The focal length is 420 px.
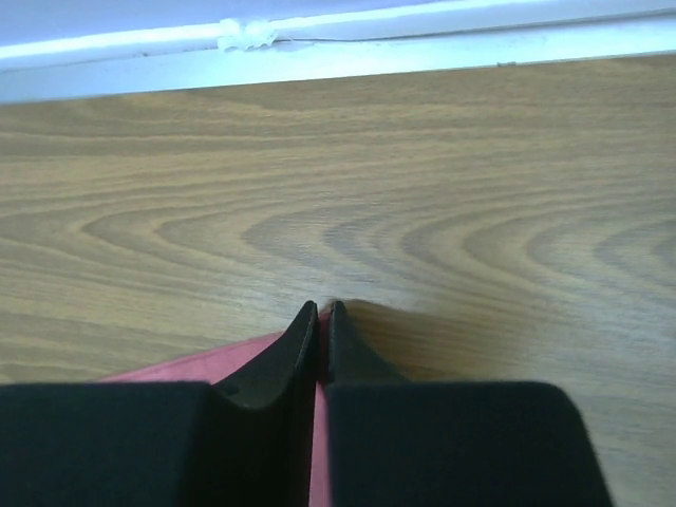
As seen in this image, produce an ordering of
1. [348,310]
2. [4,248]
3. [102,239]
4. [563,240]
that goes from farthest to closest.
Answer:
[4,248] → [102,239] → [348,310] → [563,240]

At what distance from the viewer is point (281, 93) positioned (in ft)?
0.552

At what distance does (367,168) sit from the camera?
0.154 metres

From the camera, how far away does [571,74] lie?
0.133 m

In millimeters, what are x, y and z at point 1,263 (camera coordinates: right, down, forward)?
(-179, 4, 216)

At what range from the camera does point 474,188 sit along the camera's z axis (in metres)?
0.141

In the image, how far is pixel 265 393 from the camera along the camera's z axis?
7.1 centimetres

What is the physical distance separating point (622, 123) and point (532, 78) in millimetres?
31

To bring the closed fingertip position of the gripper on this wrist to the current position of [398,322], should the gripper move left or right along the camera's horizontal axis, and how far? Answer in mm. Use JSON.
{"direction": "right", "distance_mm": 26}

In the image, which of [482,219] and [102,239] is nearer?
[482,219]

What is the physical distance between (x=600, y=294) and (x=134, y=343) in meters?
0.183

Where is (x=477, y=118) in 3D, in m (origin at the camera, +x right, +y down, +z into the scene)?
(0.047, -0.047, 0.142)

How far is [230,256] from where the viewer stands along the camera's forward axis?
17.0cm

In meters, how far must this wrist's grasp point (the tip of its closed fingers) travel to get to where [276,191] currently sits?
0.052

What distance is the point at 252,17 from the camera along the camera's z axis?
0.179m

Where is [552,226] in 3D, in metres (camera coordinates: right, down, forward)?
(0.068, -0.009, 0.132)

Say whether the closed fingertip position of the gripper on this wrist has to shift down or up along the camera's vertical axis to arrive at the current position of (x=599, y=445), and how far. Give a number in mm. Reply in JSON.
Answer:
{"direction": "down", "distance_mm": 37}

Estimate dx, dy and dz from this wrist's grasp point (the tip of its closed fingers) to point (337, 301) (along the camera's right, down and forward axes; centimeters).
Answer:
(0.5, -0.3, -0.1)

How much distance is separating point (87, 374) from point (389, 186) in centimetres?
16.3

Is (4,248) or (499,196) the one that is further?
(4,248)

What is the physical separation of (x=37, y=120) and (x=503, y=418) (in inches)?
10.46

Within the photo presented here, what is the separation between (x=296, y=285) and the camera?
160 mm

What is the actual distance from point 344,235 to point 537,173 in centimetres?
6.8

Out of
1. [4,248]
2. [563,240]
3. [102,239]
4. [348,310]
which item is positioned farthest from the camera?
[4,248]

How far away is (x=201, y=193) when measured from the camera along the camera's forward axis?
0.582 ft

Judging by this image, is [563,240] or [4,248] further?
[4,248]

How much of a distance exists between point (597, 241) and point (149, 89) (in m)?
0.196
